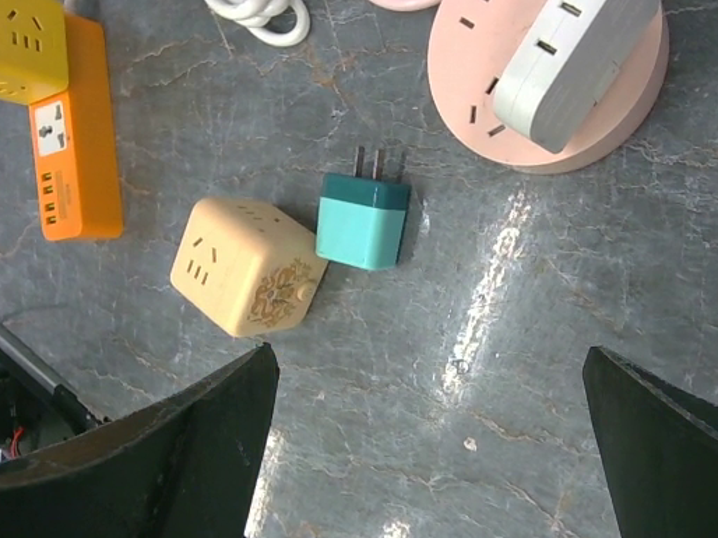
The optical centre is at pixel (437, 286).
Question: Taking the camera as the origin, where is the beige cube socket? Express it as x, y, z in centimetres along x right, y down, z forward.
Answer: -9.3, -0.9, 27.0

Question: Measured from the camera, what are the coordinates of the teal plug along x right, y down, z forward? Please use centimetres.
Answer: -3.8, -3.9, 27.4

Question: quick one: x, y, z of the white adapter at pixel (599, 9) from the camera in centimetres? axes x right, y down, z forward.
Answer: 4.9, -8.3, 16.2

